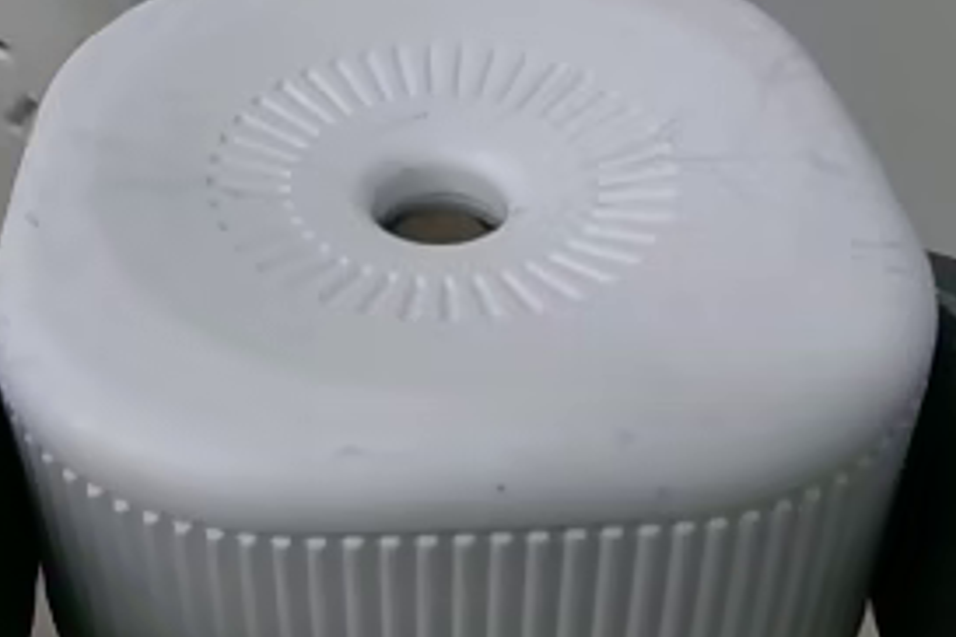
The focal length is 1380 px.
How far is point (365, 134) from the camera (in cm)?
9.2
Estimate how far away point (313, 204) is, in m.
0.085
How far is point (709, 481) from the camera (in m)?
0.067
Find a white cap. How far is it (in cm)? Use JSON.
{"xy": [463, 551], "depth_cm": 6.7}
